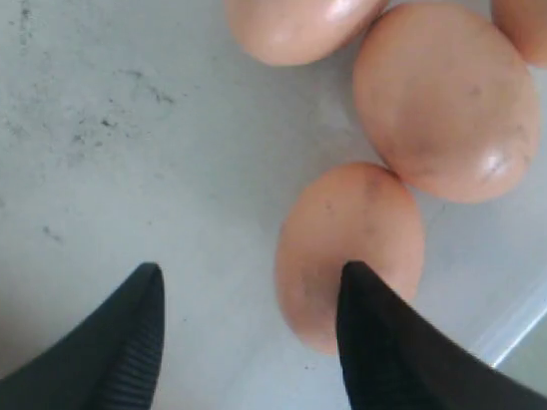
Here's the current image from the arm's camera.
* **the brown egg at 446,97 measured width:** 5.3 cm.
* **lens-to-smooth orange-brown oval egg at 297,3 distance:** 12.0 cm.
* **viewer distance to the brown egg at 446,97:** 11.8 cm.
